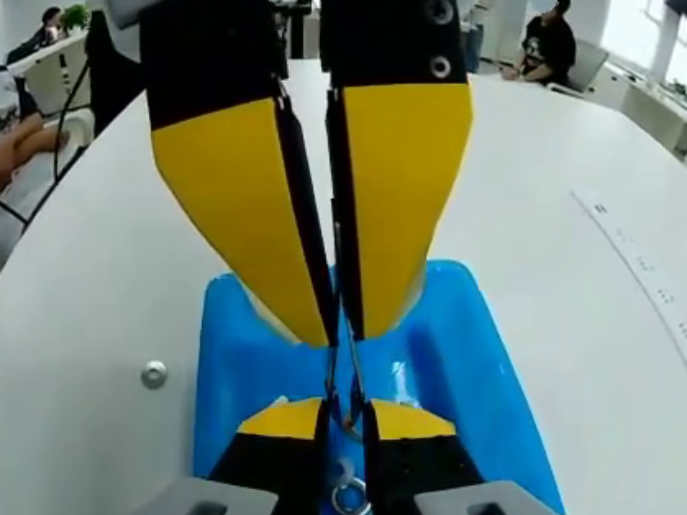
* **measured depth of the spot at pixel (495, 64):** 372.8 cm.
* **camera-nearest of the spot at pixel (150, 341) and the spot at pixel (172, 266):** The spot at pixel (150, 341).
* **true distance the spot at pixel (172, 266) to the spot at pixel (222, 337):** 11.0 cm.
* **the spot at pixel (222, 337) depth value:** 13.4 cm.
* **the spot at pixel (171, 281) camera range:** 20.9 cm.
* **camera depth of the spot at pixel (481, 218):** 27.7 cm.
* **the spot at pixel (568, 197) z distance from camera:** 31.7 cm.
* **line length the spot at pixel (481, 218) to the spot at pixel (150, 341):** 26.4 cm.
